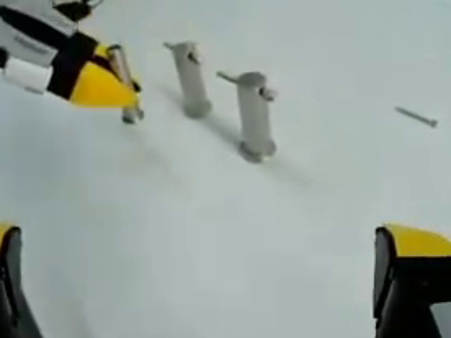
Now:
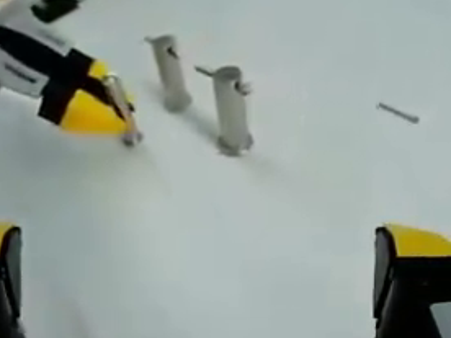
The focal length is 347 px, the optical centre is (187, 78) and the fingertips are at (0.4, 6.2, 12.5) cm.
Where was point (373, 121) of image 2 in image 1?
[389, 124]
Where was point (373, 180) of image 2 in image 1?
[389, 184]
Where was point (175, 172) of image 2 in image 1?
[195, 176]
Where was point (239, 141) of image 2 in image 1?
[261, 147]
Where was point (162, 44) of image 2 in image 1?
[182, 50]
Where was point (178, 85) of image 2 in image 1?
[199, 91]
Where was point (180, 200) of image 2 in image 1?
[202, 205]
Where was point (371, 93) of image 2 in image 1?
[384, 97]
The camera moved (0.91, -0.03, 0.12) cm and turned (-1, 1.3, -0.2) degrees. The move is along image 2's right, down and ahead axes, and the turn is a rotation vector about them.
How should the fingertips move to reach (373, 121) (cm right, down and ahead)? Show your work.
In image 1: (389, 124)
Lens distortion: too large to triangulate
Estimated depth ≈ 24.5 cm
Right of the camera ≈ 14.7 cm
Down from the camera ≈ 3.4 cm
Offset = (right, down, depth) − fingertips = (14.7, 3.4, 24.5) − (0.4, 6.2, 12.5) = (14.3, -2.8, 12.0) cm
Between the fingers? no
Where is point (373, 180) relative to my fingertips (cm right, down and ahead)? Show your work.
In image 1: (389, 184)
Lens distortion: too large to triangulate
Estimated depth ≈ 20.1 cm
Right of the camera ≈ 12.4 cm
Down from the camera ≈ 6.9 cm
Offset = (right, down, depth) − fingertips = (12.4, 6.9, 20.1) − (0.4, 6.2, 12.5) = (12.0, 0.7, 7.6) cm
Between the fingers? no
